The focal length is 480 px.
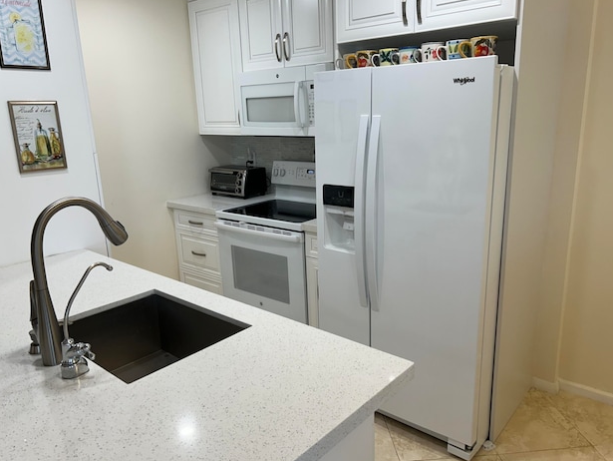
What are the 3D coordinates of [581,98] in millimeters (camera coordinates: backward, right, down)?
(-2241, 1289, -619)

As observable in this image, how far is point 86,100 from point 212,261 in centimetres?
137

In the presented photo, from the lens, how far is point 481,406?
2103mm

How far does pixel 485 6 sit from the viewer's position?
181 cm

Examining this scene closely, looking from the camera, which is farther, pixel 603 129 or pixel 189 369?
pixel 603 129

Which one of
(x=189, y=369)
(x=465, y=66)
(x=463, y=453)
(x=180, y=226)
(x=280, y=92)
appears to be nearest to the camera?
(x=189, y=369)

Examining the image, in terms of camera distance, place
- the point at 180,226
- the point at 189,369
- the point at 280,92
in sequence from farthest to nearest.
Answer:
the point at 180,226, the point at 280,92, the point at 189,369

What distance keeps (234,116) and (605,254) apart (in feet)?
7.48

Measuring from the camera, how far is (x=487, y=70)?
5.53 feet

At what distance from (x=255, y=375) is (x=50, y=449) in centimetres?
44

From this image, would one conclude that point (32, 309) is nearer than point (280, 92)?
Yes

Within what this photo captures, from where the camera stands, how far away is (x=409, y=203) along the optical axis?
200cm

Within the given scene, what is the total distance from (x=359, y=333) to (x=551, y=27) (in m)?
1.60

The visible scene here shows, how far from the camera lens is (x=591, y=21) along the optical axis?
2.16m

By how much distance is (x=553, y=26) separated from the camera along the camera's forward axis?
205cm

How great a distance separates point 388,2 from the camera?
6.79ft

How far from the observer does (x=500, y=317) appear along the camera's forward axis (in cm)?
205

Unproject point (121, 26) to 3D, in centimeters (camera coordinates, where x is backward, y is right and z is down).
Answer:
(-292, -113, -124)

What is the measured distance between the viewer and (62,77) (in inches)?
82.5

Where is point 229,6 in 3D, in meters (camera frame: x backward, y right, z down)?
(-2.98, -0.48, -1.39)

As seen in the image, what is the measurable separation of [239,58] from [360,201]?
1479 mm

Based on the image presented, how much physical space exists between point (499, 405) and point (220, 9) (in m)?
2.76

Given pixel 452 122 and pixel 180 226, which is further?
pixel 180 226
